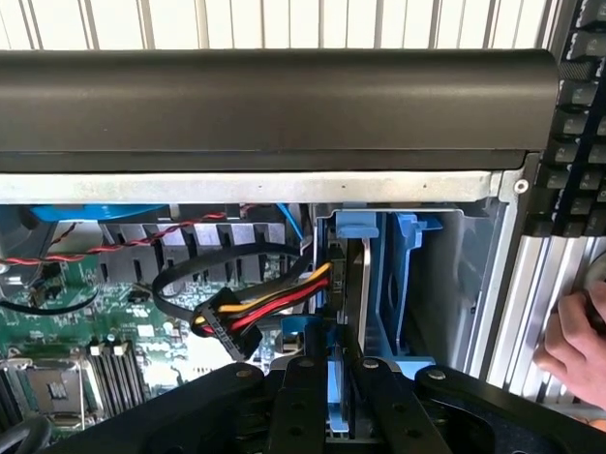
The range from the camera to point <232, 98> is 12 centimeters.
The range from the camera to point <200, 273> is 23 centimeters.
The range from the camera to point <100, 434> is 7 centimeters.
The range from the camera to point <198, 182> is 13 centimeters.
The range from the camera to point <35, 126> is 12 centimeters.
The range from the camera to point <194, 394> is 9 centimeters.
